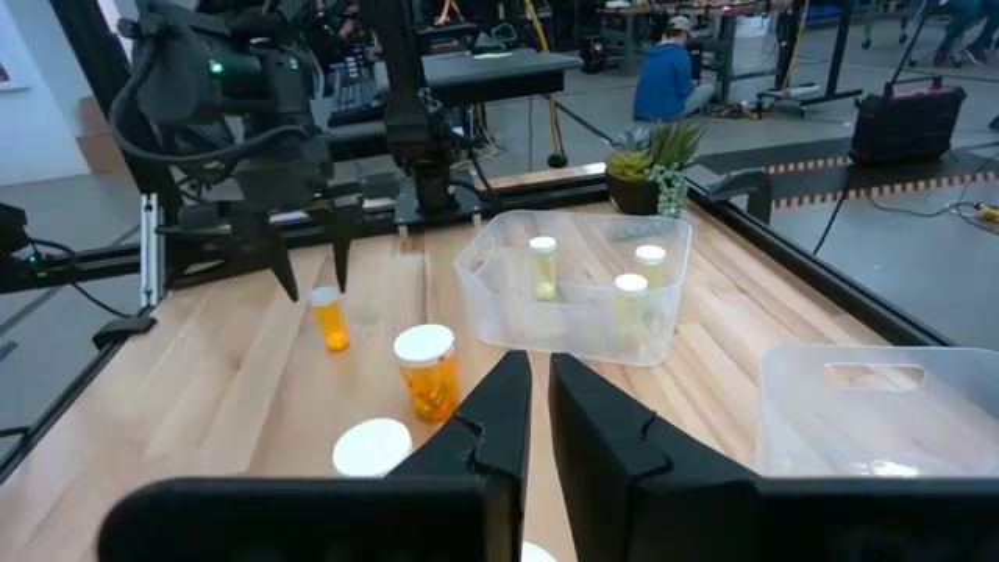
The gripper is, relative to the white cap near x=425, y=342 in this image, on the right.
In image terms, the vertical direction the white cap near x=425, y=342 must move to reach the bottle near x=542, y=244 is up.
